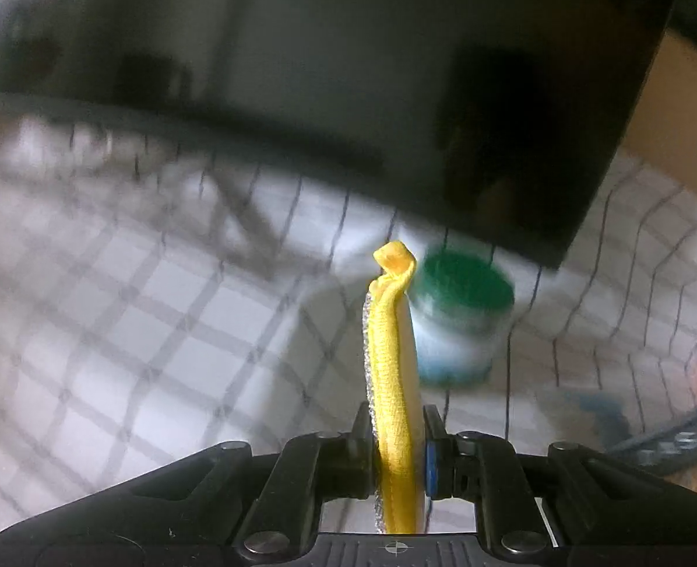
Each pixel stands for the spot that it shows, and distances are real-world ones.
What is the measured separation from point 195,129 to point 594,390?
1.273 feet

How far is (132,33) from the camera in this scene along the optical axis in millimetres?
274

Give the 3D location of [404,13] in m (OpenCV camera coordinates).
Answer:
(0.030, -0.165, 0.228)

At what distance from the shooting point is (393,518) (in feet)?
0.334

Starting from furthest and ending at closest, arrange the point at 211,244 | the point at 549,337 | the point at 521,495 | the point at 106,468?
the point at 549,337 > the point at 211,244 > the point at 106,468 > the point at 521,495

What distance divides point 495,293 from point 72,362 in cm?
26.0

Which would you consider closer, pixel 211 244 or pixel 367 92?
pixel 367 92

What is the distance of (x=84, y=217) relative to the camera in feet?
0.915

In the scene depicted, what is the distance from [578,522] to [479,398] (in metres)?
0.246

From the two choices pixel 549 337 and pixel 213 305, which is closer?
pixel 213 305

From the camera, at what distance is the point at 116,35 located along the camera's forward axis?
276 millimetres

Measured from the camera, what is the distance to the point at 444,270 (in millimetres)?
266

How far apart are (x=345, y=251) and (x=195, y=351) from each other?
0.172m

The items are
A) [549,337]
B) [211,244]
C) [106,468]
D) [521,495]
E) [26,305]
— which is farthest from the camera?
[549,337]

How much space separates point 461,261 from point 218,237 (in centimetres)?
18.5

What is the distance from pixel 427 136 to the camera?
0.265m

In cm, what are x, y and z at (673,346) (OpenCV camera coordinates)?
(34.3, 6.2, 36.5)

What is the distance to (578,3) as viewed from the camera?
19.2 cm

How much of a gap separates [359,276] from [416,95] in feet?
0.440

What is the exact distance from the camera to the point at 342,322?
0.295 metres

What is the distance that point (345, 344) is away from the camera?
0.292m

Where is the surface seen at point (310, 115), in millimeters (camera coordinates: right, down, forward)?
(-28, -114, 281)
